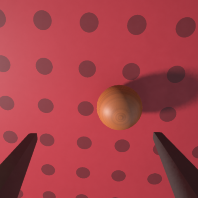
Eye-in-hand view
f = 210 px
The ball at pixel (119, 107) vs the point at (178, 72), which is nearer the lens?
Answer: the ball at pixel (119, 107)
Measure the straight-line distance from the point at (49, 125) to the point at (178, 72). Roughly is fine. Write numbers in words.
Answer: one hundred thirty-eight millimetres
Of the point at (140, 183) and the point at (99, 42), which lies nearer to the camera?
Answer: the point at (99, 42)
